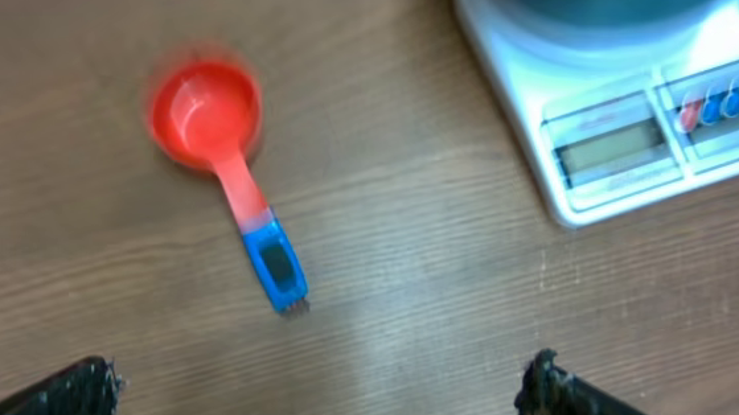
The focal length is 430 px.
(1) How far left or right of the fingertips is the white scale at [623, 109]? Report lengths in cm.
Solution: right: 17.2
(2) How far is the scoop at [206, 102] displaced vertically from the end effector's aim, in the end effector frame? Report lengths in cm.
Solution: up: 2.7
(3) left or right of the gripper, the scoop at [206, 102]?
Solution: left
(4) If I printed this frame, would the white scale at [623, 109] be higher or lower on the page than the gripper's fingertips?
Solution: higher
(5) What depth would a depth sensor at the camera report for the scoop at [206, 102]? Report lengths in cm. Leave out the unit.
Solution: 26.1
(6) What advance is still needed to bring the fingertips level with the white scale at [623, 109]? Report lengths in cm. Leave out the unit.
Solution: 17.9
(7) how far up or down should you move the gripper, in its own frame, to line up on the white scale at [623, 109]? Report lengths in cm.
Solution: up: 2.7
